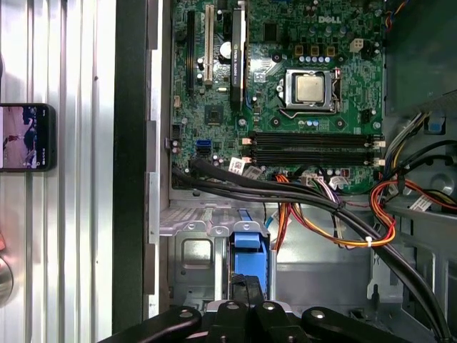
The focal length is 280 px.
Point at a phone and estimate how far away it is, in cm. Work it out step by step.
Location: (27, 124)
Endpoints: (28, 103), (28, 171)
Span in pixels = 171 - 103 = 68 px
True span ~ 7.8 cm
Depth = focal length * true span / span in pixels = 280 * 7.8 / 68 = 32.1 cm
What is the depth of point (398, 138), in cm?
31.8
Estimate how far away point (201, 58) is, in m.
0.315
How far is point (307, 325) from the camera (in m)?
0.103
